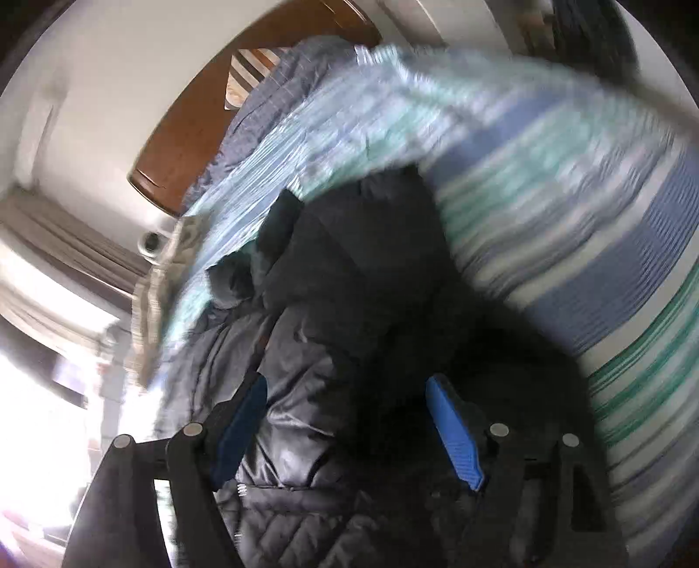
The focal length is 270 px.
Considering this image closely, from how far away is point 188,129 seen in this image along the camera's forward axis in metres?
1.176

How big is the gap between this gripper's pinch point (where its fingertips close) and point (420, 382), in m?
0.059

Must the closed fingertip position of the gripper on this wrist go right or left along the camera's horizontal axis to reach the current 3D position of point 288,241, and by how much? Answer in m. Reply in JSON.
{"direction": "left", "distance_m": 0.075}

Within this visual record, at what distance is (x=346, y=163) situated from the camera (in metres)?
0.405

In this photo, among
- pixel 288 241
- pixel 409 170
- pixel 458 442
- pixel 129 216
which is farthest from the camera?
pixel 129 216

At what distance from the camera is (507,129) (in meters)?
0.209

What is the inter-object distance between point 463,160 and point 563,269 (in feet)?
0.535

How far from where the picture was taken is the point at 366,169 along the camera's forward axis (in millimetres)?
354

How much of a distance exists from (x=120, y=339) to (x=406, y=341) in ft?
7.681

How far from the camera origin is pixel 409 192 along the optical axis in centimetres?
24.1

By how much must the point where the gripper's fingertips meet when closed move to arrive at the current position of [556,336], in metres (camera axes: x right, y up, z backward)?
(0.136, 0.014, -0.004)

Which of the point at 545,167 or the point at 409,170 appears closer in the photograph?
the point at 545,167

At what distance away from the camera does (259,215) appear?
1.808 feet

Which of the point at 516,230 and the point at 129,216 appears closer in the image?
the point at 516,230

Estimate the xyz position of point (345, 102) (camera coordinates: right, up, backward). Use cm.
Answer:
(0.4, 56.2, -60.4)

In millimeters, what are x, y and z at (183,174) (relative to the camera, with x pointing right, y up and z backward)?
(-1055, 837, -1385)

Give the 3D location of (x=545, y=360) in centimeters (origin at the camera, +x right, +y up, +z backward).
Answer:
(12.7, -3.7, -13.2)

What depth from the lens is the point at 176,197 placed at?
4.921 ft

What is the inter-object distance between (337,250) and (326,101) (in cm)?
76.4

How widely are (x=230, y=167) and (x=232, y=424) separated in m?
1.383

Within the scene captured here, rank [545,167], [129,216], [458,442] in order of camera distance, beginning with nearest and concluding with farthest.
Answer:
[458,442]
[545,167]
[129,216]

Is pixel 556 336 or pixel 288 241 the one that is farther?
pixel 288 241

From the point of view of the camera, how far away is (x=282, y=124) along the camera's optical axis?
884 millimetres

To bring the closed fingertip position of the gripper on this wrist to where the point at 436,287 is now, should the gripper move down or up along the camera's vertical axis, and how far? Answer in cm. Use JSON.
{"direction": "up", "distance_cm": 4.7}

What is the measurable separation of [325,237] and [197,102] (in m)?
1.581

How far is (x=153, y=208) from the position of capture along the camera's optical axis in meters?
1.625

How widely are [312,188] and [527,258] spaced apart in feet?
1.202
